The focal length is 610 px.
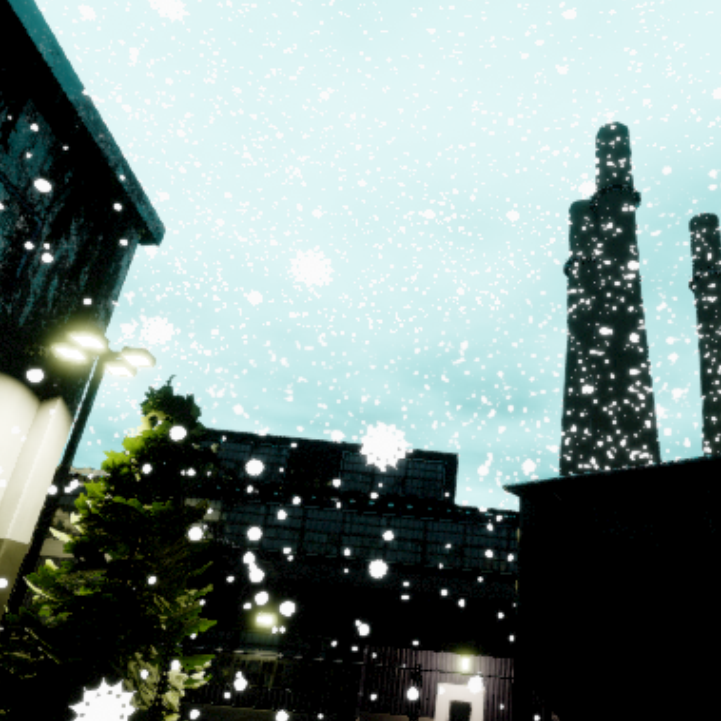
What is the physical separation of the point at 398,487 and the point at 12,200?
14796mm

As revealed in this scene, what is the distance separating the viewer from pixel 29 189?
17.0 meters

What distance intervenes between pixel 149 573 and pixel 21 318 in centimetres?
735

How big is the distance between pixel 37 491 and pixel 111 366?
3791 mm

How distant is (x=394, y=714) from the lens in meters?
18.8

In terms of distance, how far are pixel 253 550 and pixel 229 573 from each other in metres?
0.94

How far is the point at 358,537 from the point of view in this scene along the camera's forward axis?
19428mm

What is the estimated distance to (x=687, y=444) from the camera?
982 centimetres

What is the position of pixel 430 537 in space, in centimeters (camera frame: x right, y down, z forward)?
(235, 569, 1921)

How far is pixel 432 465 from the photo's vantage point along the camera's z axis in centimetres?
2328

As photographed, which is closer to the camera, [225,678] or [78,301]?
[225,678]

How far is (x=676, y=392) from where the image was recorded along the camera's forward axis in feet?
15.3

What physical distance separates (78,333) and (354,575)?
33.6ft

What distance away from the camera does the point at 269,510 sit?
65.7ft

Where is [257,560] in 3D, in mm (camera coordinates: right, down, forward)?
(-3006, 6185, 19276)

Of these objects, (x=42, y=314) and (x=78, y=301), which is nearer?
(x=42, y=314)

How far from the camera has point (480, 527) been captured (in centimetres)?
1920

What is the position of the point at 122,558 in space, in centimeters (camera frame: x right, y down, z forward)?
(-585, 504, 1636)

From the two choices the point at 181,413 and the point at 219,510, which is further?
the point at 219,510

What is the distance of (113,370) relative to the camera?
18.3 m

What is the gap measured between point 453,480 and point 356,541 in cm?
514
